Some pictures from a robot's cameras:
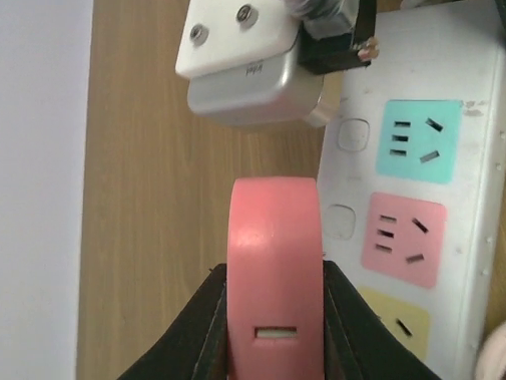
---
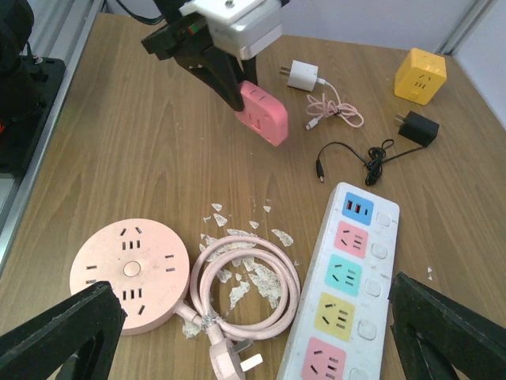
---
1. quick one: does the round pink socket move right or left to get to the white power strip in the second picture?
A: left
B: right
B
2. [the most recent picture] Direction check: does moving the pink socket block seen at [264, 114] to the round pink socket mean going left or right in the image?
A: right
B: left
B
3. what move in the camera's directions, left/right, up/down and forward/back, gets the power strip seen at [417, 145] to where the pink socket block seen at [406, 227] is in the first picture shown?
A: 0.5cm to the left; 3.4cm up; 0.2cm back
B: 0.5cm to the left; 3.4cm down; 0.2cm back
B
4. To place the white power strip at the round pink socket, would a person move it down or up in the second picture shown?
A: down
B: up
B
